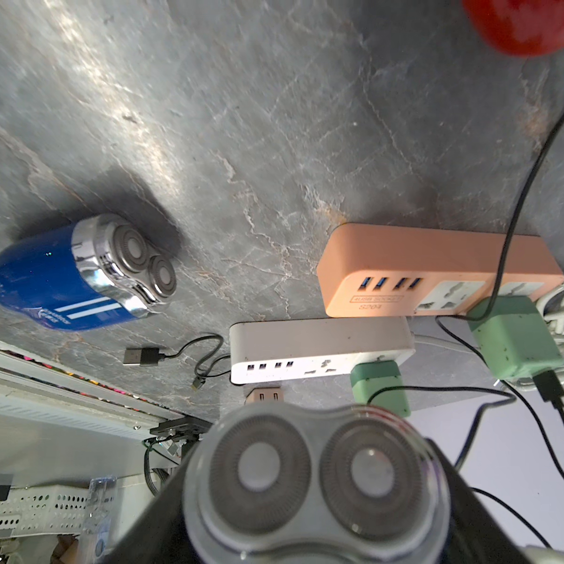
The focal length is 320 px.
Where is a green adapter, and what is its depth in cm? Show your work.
Location: (518, 347)
Edges: (482, 354), (545, 323)
Span in pixels = √((545 − 482)² + (354 − 323)²) = 70 px
Physical span ≈ 4.5 cm
Depth = focal length × physical span / span in pixels = 320 × 4.5 / 70 = 20.6 cm
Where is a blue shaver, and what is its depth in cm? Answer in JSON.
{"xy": [82, 277], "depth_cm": 13.1}
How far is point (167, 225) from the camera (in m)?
0.160
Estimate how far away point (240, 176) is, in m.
0.143
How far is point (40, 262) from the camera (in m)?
0.131
